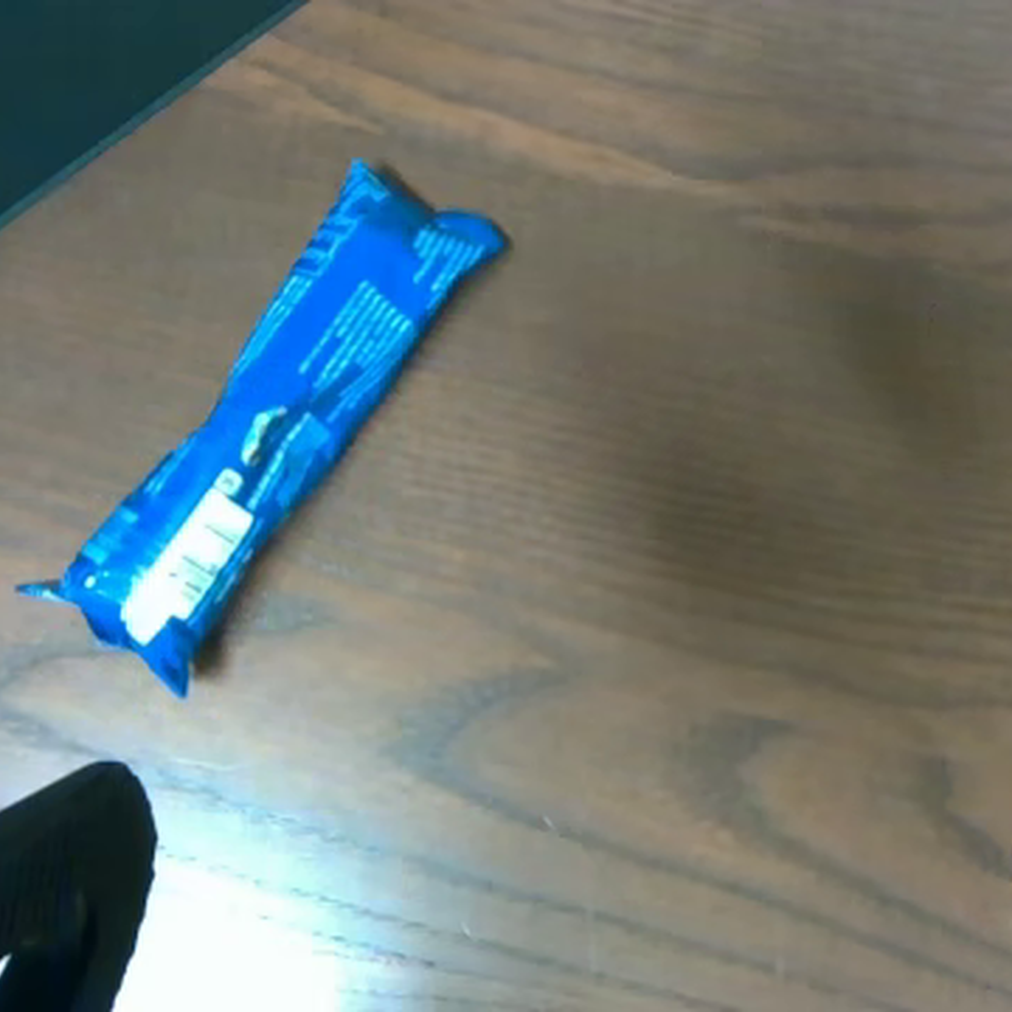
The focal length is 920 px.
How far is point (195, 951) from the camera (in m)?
0.278
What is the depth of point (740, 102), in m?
0.361
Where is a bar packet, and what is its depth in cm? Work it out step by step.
Position in the image: (262, 423)
Edges: (102, 640), (418, 199)
Size in pixels = sqrt((418 - 102)^2 + (640 - 199)^2) = 543 px
True size: about 16.8 cm
Distance from the camera = focal length * true size / size in pixels = 920 * 16.8 / 543 = 28.5 cm
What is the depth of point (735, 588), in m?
0.317
